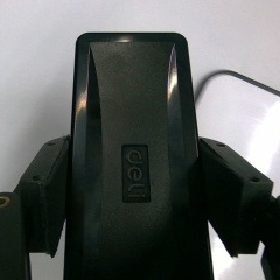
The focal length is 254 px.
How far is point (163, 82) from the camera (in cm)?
8.7
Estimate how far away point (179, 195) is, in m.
0.080
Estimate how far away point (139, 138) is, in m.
0.083
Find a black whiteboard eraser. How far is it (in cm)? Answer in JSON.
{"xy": [132, 145], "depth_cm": 8.2}
